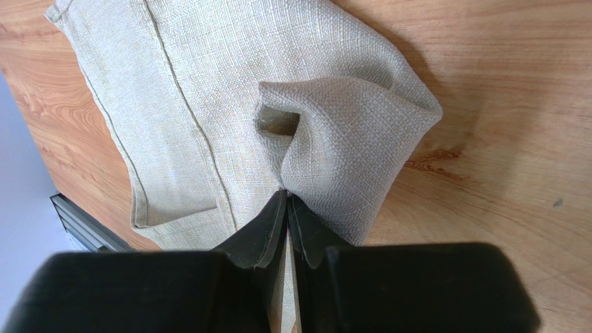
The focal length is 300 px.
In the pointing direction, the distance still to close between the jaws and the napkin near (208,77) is 5.4 centimetres.
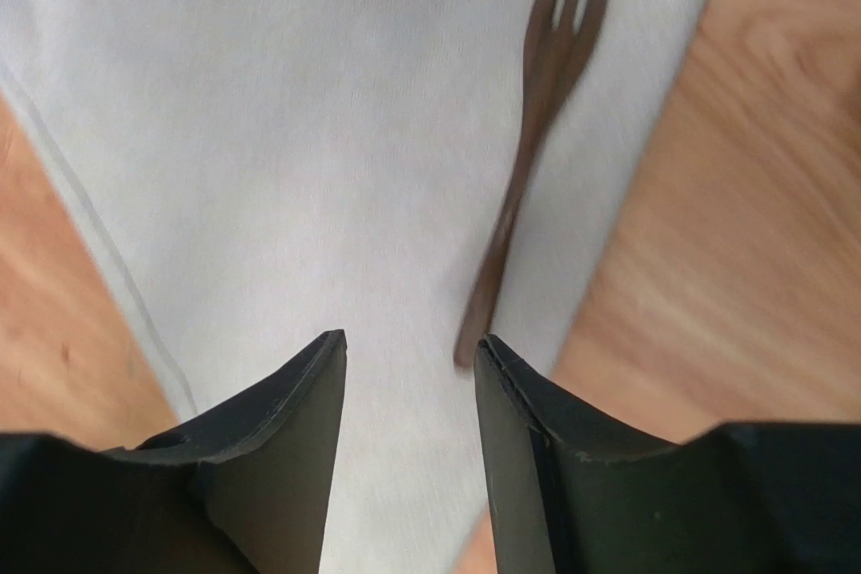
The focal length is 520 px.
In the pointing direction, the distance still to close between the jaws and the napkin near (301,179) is 8.9 centimetres.
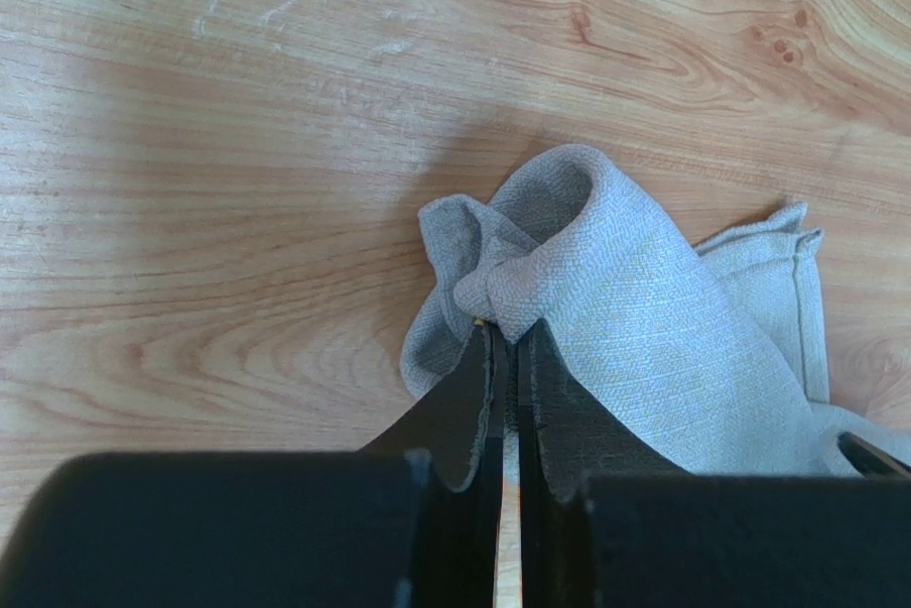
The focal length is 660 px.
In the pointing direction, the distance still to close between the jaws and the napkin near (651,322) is 1.2 centimetres.
